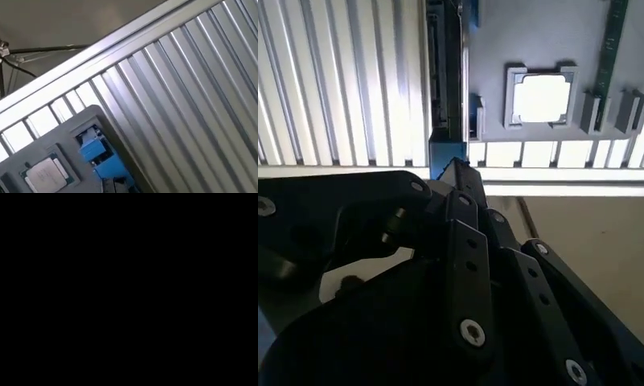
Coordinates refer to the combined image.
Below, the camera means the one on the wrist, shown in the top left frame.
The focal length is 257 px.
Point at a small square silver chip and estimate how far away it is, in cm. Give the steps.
Position in the image: (48, 176)
Edge pixels: (30, 187), (63, 166)
Apparent size = √((63 − 30)² + (187 − 166)²) = 39 px
Actual size ≈ 5.0 cm
Distance = focal length × actual size / apparent size = 257 × 5.0 / 39 = 32.9 cm
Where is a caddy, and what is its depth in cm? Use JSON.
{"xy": [99, 153], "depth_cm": 17.5}
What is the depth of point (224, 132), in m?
0.342
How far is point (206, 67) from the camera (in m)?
0.339
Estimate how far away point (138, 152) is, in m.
0.342
